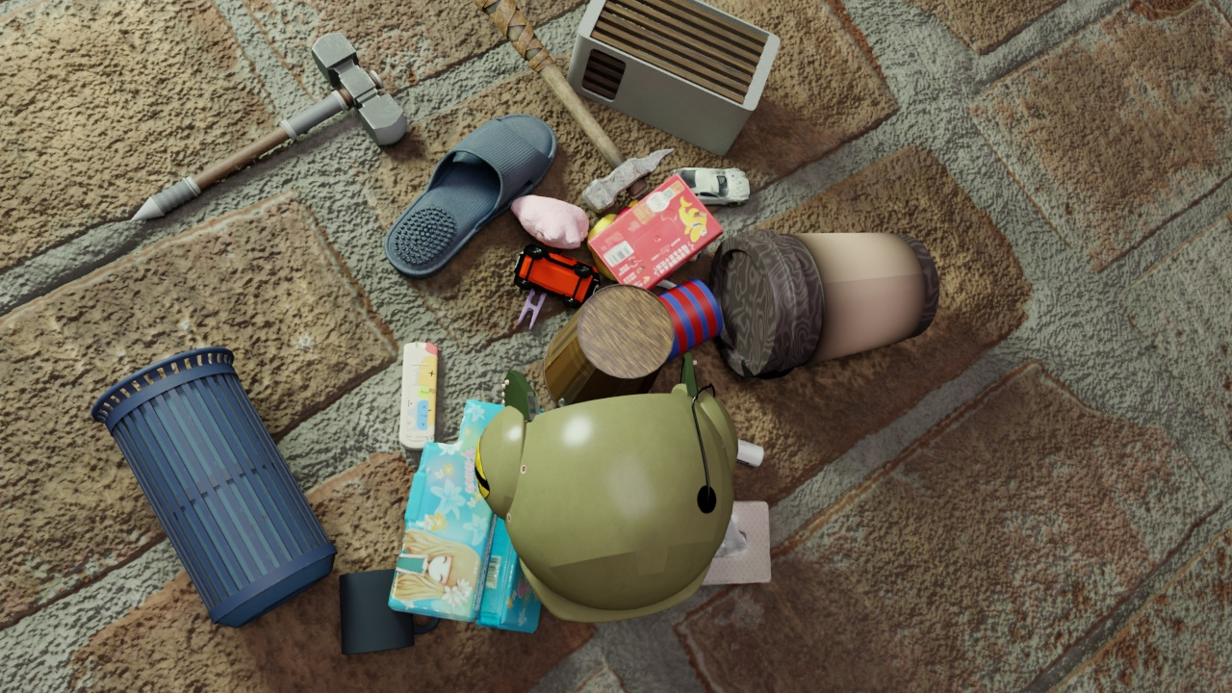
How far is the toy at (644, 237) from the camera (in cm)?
107.3
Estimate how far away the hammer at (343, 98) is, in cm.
102.4
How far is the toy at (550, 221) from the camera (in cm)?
103.5
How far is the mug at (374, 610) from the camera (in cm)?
90.7
